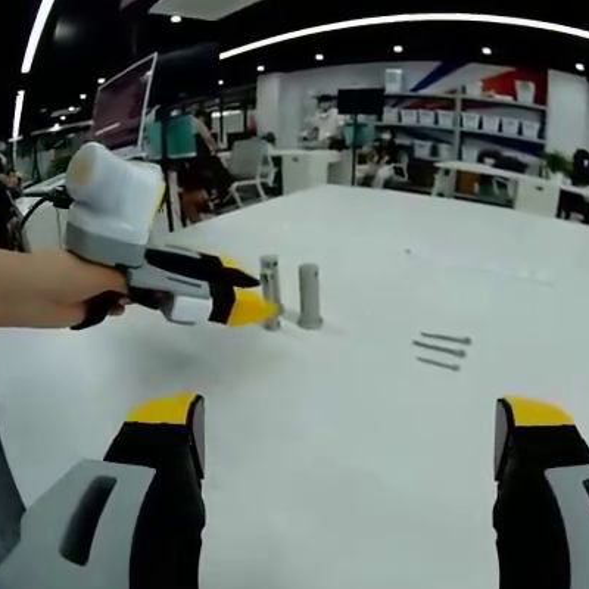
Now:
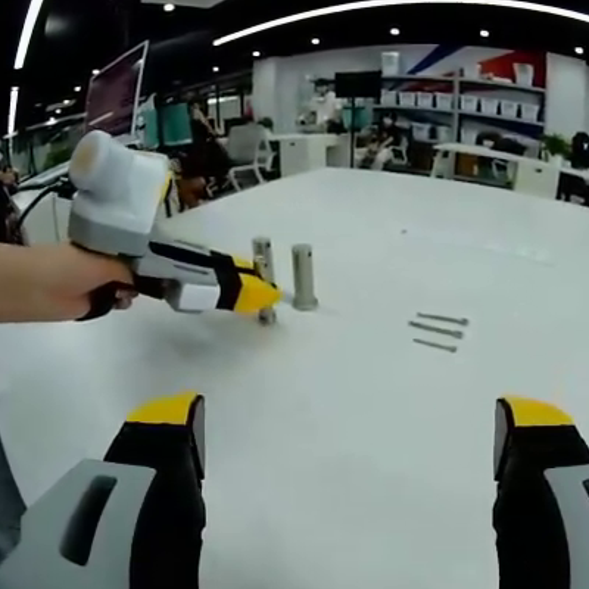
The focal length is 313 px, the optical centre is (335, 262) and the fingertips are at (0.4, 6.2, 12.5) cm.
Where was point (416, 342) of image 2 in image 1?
[419, 361]
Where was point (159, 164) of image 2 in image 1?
[154, 177]
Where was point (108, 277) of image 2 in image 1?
[104, 286]
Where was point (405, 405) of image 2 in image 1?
[408, 422]
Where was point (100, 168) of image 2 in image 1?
[97, 180]
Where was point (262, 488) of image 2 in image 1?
[263, 497]
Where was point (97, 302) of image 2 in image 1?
[93, 311]
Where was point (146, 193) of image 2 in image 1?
[141, 206]
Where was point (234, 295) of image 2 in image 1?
[228, 308]
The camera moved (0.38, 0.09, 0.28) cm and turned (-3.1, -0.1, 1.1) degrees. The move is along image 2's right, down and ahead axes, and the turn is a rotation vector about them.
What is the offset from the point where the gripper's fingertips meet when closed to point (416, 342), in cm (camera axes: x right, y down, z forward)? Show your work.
Match in image 1: (419, 361)
Lens distortion: small
With the camera's turn undone = (419, 361) rotated by (3.1, 0.1, -1.1) degrees = (420, 341)
Parallax in x = 420 - 416 = 4 px, too small to triangulate
Depth by eye ~ 26.0 cm
Right of the camera ~ 7.1 cm
Down from the camera ~ 7.0 cm
From the fingertips = (right, down, depth) - fingertips = (7.1, 7.0, 26.0) - (0.4, 6.2, 12.5) = (6.7, 0.8, 13.5) cm
Would closing now pinch that exact spot? no
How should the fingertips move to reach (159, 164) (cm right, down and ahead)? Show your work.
Match in image 1: (154, 177)
Lens distortion: too large to triangulate
Depth by eye ~ 17.4 cm
Right of the camera ~ -11.5 cm
Down from the camera ~ -6.4 cm
From the fingertips = (right, down, depth) - fingertips = (-11.5, -6.4, 17.4) - (0.4, 6.2, 12.5) = (-11.9, -12.6, 4.9) cm
Would closing now pinch that exact spot? no
